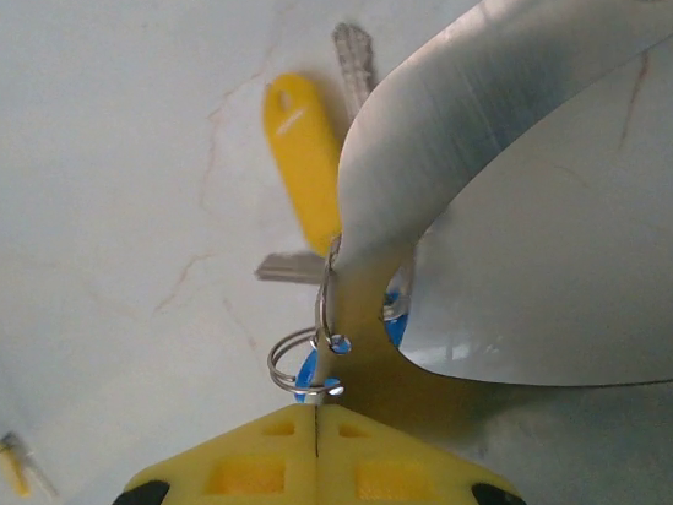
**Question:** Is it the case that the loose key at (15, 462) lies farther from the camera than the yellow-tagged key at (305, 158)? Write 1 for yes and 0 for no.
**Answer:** 1

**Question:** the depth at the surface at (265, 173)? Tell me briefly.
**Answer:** The z-distance from the camera to the surface at (265, 173) is 13.8 centimeters.

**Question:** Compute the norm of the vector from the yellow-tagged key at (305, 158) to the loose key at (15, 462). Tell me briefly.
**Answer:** From the yellow-tagged key at (305, 158) to the loose key at (15, 462) it is 32.7 centimeters.

